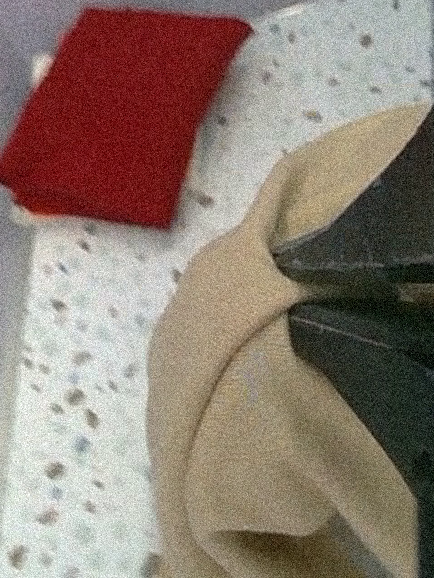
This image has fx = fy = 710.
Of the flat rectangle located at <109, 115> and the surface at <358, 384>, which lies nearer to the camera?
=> The surface at <358, 384>.
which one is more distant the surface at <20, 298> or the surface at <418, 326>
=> The surface at <20, 298>.
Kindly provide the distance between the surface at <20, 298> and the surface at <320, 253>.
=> 27.1 inches.
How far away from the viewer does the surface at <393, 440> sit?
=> 3.3 inches.
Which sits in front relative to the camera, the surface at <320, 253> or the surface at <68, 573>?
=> The surface at <320, 253>.
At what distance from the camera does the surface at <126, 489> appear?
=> 24.0 inches.
